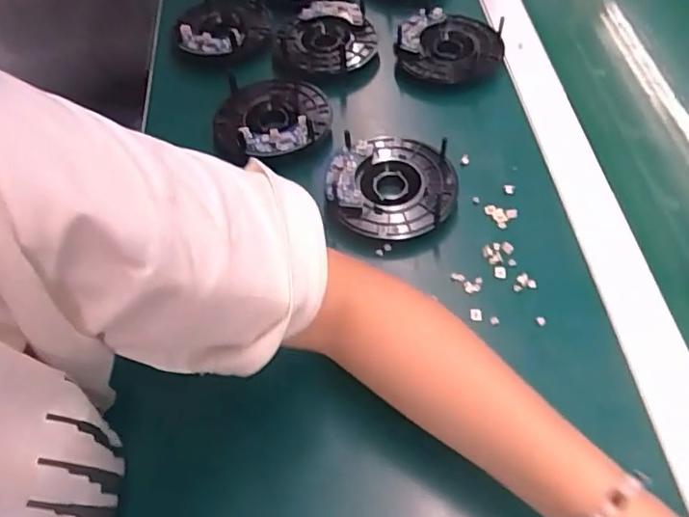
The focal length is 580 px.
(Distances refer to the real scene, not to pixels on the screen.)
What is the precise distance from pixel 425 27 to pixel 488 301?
29.4cm

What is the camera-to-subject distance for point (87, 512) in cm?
24.7

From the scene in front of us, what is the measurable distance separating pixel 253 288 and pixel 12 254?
9.8cm

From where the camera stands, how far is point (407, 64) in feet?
1.78

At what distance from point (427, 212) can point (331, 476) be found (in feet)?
0.66

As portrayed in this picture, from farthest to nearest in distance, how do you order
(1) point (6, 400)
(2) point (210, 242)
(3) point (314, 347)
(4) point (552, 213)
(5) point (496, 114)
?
1. (5) point (496, 114)
2. (4) point (552, 213)
3. (3) point (314, 347)
4. (2) point (210, 242)
5. (1) point (6, 400)

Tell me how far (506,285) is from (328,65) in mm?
276

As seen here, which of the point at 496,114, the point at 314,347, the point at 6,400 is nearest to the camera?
the point at 6,400

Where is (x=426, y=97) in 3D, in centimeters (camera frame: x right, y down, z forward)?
(7.7, -15.0, 54.2)

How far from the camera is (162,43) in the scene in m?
0.64

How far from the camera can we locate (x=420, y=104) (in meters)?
0.54

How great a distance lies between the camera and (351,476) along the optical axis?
34.1 cm

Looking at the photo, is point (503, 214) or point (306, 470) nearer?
point (306, 470)

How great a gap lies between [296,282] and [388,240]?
0.571 ft

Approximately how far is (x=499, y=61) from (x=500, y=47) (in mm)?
15

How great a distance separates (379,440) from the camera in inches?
13.56

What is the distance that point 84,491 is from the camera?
245 millimetres

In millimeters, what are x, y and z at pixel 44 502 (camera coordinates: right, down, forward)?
(-115, 93, 222)

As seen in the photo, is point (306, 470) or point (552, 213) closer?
point (306, 470)

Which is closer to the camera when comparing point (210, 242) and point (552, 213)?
point (210, 242)

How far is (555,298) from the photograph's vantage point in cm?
40.8

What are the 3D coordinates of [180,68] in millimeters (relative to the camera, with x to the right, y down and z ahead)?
(-182, -211, 644)

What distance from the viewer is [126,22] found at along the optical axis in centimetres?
71.8
